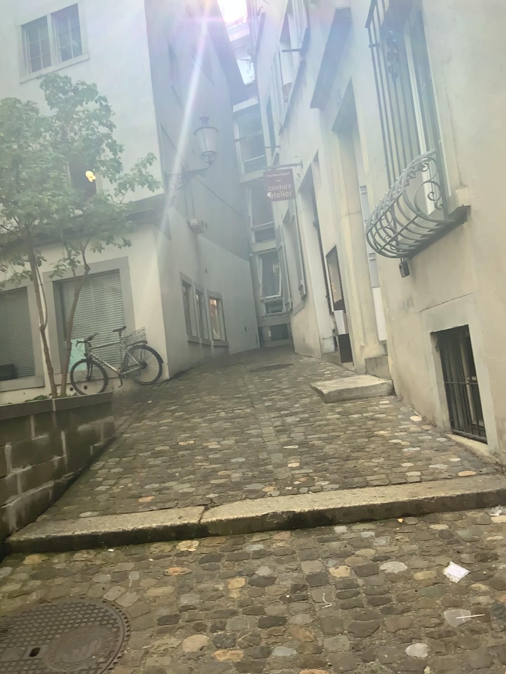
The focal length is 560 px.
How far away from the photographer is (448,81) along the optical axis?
10.5 ft

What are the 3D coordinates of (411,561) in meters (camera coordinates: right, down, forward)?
(0.71, 1.02, 2.50)

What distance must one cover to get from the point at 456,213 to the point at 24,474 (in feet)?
9.62

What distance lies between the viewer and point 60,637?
7.45 ft

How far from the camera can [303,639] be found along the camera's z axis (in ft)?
6.82

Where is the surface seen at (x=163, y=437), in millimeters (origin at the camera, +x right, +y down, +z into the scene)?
(-735, 893, 4691)

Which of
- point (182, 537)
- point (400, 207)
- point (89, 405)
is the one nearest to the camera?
point (182, 537)

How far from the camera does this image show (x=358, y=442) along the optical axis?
4.03m

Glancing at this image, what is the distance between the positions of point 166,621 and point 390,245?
2.90 metres

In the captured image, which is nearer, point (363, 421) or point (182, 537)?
point (182, 537)

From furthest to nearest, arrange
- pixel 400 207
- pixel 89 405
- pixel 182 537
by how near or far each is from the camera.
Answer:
pixel 89 405 > pixel 400 207 > pixel 182 537

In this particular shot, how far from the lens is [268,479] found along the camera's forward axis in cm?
351

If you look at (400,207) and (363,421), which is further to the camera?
(363,421)

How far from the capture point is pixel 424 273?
4.14 metres

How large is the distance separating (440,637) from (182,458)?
7.92 feet

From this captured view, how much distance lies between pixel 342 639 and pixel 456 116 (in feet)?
8.84

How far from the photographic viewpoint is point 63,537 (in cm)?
301

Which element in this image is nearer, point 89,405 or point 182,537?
point 182,537

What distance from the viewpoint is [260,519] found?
3025mm

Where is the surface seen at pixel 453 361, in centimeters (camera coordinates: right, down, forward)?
(143, 22, 400)

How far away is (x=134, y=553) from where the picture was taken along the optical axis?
9.27 feet

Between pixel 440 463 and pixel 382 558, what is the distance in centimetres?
102

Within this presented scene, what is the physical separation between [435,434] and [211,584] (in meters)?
2.19
